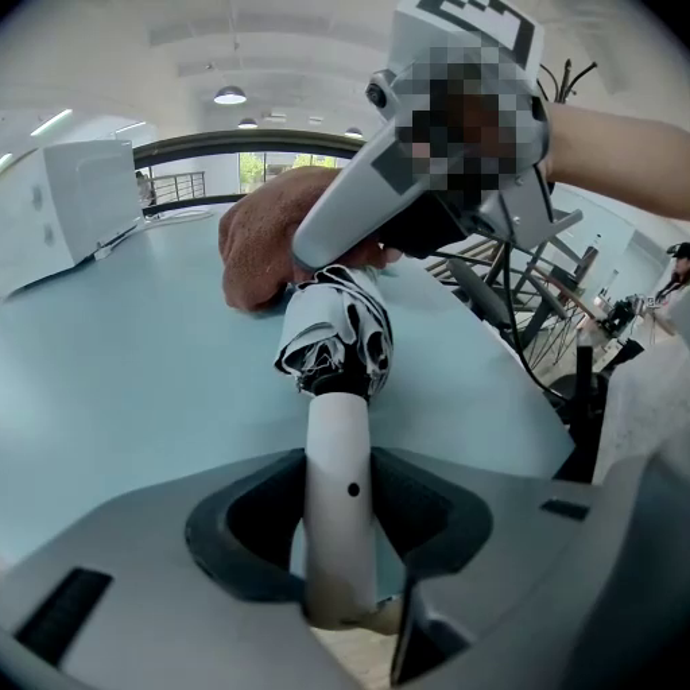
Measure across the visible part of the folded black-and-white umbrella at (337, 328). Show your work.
Actual size ~ 5.7 cm
Edges: (330, 376), (348, 268)
Apparent size = sqrt((348 - 330)**2 + (376 - 268)**2) = 109 px
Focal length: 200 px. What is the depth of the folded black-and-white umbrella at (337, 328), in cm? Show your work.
Depth = focal length * actual size / apparent size = 200 * 5.7 / 109 = 10.5 cm
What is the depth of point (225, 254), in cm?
11.9
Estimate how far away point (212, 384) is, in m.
0.13
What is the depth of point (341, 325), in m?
0.10
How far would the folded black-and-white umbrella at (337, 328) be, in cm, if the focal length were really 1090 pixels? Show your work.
Depth = focal length * actual size / apparent size = 1090 * 5.7 / 109 = 57.0 cm
